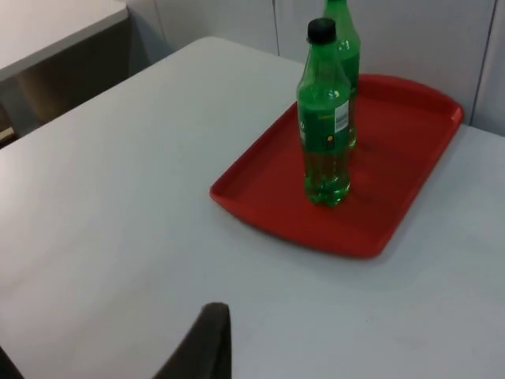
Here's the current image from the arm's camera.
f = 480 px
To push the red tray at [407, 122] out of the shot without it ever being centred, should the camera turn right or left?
left
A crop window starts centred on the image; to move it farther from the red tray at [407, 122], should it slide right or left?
left
